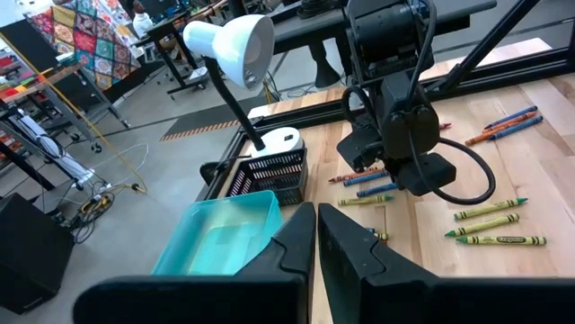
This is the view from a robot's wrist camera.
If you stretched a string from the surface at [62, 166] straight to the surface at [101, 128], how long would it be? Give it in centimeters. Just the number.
171.4
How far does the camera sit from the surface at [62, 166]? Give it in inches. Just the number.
120.0
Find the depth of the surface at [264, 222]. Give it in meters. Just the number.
0.534
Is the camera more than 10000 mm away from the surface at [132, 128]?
No
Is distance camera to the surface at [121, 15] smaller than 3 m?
No
